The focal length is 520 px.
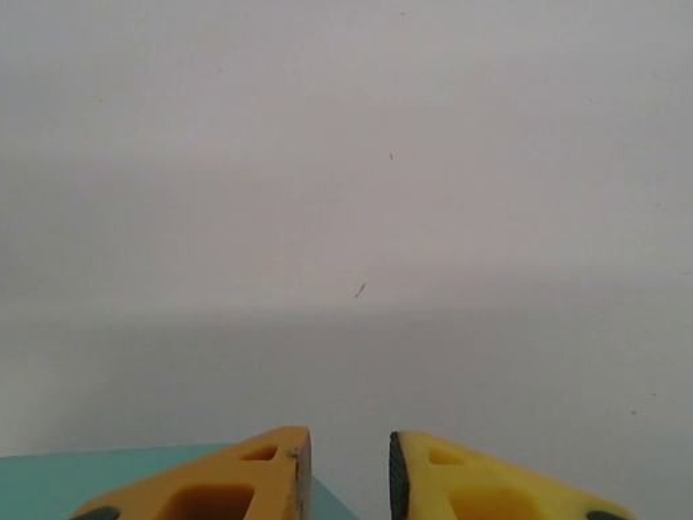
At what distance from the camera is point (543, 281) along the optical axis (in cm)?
21.1

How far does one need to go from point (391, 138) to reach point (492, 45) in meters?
0.09

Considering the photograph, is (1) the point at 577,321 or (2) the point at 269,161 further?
(2) the point at 269,161

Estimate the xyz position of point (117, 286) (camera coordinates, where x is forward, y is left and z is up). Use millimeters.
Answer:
(249, 110, -13)

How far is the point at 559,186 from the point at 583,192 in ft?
0.03

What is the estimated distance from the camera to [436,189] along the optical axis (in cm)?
24.5

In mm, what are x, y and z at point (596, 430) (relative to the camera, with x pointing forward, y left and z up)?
(179, -87, -60)

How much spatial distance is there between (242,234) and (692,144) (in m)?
0.21

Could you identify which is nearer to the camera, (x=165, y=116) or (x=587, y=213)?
(x=587, y=213)

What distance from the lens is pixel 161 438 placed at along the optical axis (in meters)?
0.21

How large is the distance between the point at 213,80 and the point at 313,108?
2.91 inches

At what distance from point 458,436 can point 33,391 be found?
0.600 ft

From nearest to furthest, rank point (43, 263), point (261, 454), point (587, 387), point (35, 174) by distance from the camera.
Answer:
point (261, 454)
point (587, 387)
point (43, 263)
point (35, 174)

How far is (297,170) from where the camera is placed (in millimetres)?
267

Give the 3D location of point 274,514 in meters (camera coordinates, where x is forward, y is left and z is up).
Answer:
(0.065, 0.009, -0.032)

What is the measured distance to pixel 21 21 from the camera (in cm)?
39.8

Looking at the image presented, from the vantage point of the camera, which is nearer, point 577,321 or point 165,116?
point 577,321

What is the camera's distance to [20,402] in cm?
22.6

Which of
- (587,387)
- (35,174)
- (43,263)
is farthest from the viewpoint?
(35,174)

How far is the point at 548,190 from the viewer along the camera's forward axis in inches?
9.20

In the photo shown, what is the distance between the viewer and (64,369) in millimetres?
231

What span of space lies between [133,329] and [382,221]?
0.405ft

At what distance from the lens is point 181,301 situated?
0.781 feet
